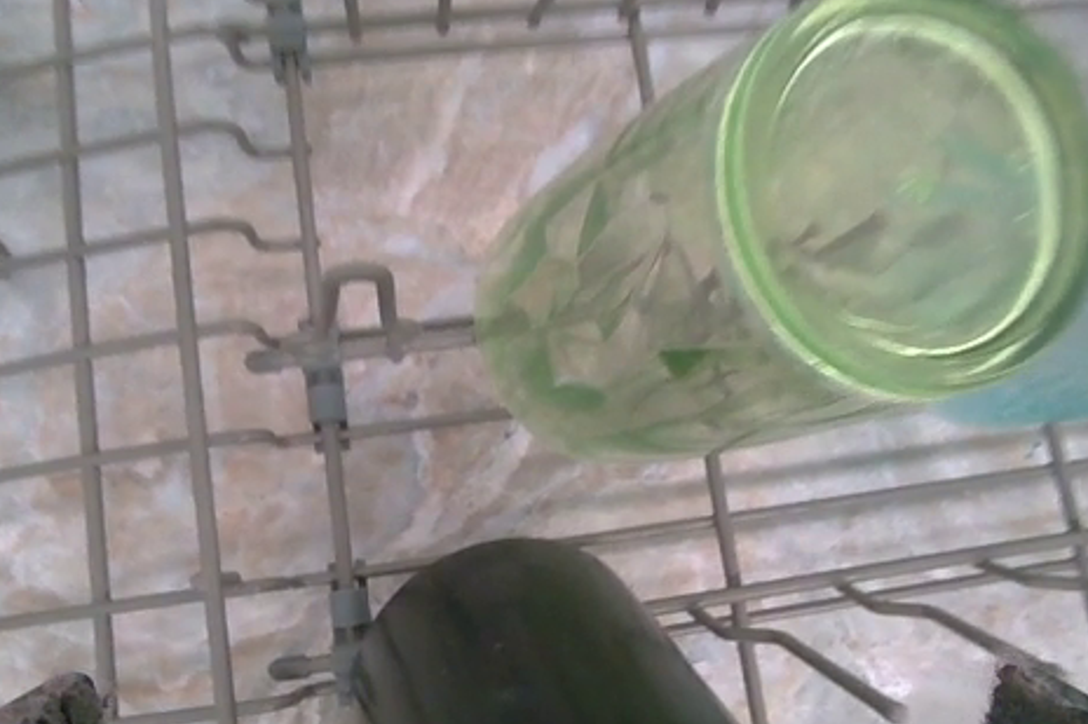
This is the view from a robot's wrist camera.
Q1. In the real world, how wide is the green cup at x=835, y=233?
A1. ~5.7 cm.

